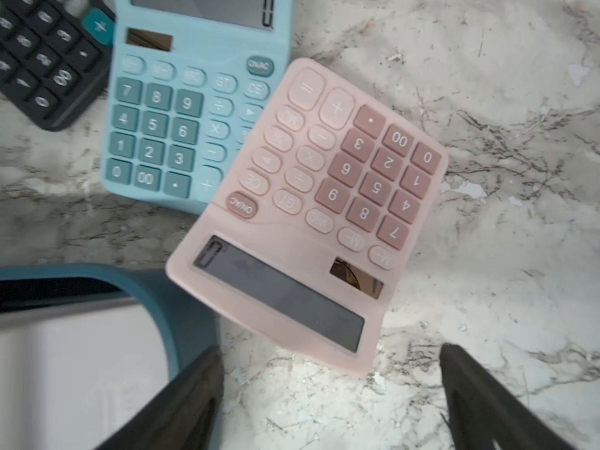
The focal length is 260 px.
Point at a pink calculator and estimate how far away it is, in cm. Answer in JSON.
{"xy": [296, 249], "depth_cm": 13.8}
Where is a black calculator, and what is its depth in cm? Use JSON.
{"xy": [33, 32], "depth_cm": 18.1}
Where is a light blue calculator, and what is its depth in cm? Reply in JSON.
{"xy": [202, 40], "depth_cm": 16.5}
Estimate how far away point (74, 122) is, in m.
0.20
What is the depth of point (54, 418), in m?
0.13
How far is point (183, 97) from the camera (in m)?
0.17
